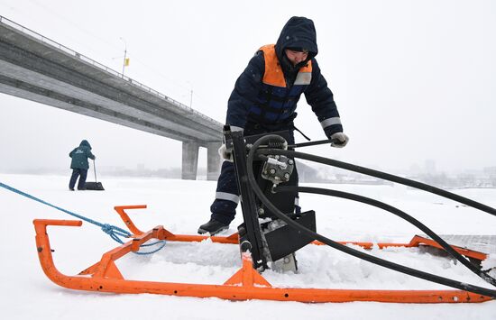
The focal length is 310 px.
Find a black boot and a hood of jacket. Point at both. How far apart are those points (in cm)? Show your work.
Black boot: at (212, 227), depth ~ 263.9 cm
Hood of jacket: at (298, 37), depth ~ 229.0 cm
Offset across the image ~ 161.1 cm
Depth offset = 263.9 - 229.0 = 34.9 cm
Straight-line distance = sqrt(offset across the image**2 + depth offset**2) = sqrt(161.1**2 + 34.9**2) = 164.8 cm
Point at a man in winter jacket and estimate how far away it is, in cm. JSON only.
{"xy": [274, 104], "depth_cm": 262.0}
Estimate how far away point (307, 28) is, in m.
2.350
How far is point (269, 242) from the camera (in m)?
1.776
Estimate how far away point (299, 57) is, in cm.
240.3
